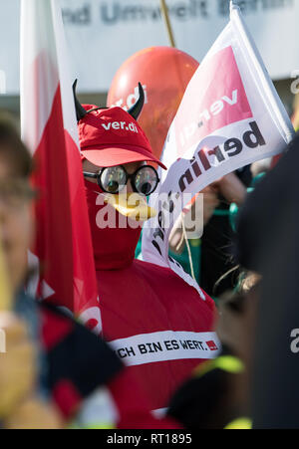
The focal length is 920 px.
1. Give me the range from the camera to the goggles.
It's about 2.12 meters away.
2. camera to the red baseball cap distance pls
Maybe 2.14 meters.
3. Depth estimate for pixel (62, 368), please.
Depth: 1.33 meters.
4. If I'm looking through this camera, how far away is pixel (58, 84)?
Estimated at 1.78 meters.
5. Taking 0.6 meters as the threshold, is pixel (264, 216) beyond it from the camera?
yes
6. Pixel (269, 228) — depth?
Somewhere near 1.25 meters.
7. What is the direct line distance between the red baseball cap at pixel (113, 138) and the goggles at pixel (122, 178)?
About 0.10 meters apart.
